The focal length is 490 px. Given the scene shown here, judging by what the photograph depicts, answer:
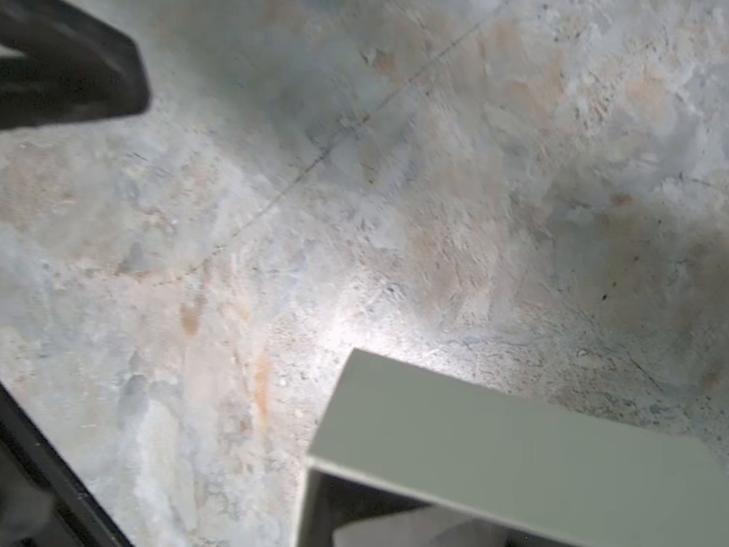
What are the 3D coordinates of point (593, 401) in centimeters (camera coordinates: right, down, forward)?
(7.1, 3.7, 14.1)

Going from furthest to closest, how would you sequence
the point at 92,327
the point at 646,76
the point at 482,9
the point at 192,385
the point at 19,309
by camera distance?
1. the point at 19,309
2. the point at 92,327
3. the point at 192,385
4. the point at 482,9
5. the point at 646,76

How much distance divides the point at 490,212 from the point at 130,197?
157 millimetres

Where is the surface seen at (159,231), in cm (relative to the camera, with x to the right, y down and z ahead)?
(-8.1, -1.6, 22.7)

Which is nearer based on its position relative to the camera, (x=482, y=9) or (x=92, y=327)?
(x=482, y=9)

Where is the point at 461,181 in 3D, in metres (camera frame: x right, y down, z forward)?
(0.033, -0.028, 0.162)

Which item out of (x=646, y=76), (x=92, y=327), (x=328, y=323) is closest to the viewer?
(x=646, y=76)

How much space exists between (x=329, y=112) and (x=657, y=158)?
0.11m

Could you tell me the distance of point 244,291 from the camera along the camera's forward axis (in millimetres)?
206

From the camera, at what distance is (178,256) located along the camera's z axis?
0.728 ft

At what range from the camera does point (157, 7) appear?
225mm

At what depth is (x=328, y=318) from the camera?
0.19 meters

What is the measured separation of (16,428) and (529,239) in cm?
25.3

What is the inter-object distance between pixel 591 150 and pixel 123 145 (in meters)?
0.19

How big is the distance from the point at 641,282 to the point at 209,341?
0.540 feet

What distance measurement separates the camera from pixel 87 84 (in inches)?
4.40

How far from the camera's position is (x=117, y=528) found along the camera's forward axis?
0.794 ft

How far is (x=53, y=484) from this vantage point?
25.9 centimetres

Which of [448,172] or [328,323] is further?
[328,323]

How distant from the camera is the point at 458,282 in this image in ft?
0.53

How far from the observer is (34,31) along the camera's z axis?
10.5 cm

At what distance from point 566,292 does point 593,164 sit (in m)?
0.04

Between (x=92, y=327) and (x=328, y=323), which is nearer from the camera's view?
(x=328, y=323)
